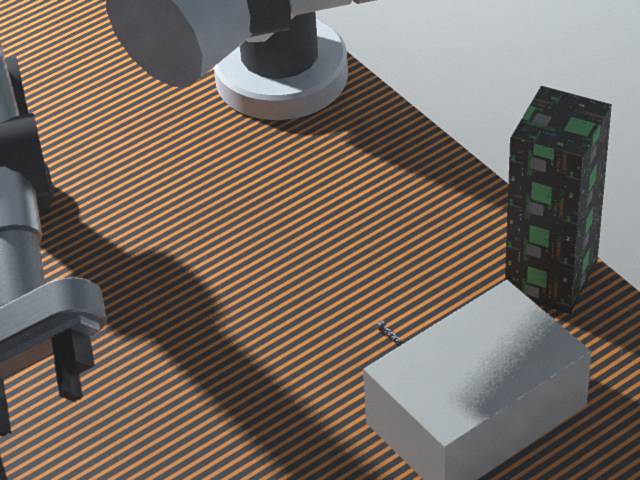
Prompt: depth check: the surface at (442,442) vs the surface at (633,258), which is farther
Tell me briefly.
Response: Probably the surface at (633,258).

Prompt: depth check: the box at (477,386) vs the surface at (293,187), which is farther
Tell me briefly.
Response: Probably the surface at (293,187).

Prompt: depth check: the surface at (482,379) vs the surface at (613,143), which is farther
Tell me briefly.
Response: Probably the surface at (613,143).

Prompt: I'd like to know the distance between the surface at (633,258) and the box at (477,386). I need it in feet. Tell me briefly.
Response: About 2.7 ft, straight-line.

